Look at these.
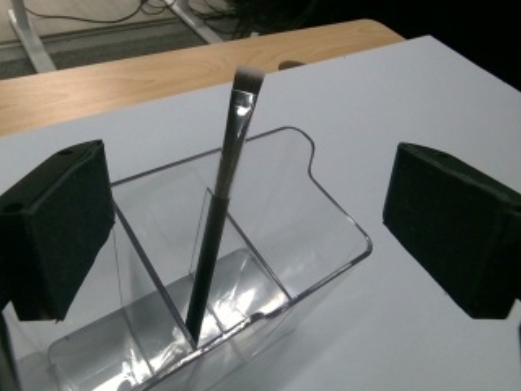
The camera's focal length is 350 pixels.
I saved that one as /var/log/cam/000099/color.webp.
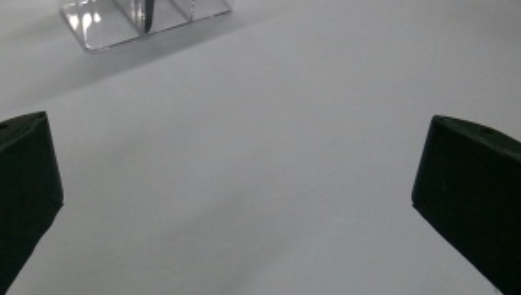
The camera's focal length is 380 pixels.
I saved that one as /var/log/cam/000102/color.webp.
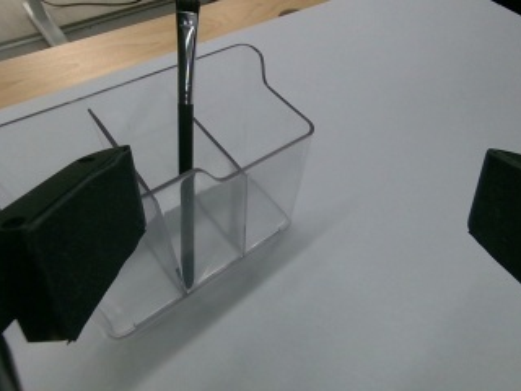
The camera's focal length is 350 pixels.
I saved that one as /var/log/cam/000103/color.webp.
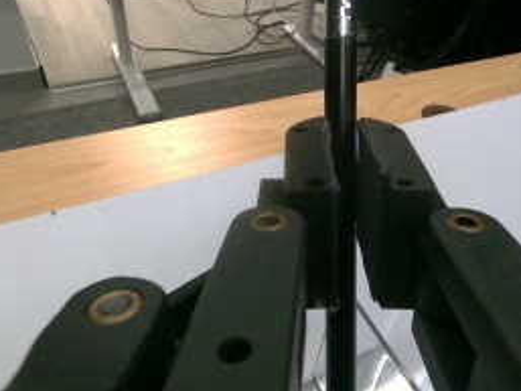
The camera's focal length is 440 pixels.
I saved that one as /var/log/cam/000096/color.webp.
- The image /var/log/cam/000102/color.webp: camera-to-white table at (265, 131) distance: 0.249 m.
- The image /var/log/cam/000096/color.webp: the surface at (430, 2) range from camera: 1.506 m.
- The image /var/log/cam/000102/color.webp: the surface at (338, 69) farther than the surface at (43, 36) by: 0.042 m.
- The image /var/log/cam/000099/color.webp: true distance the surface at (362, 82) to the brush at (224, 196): 0.333 m.
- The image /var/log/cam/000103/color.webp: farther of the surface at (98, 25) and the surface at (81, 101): The surface at (98, 25).
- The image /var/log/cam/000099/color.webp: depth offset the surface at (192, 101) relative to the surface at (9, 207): 0.257 m.
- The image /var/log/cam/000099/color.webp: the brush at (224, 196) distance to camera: 0.136 m.
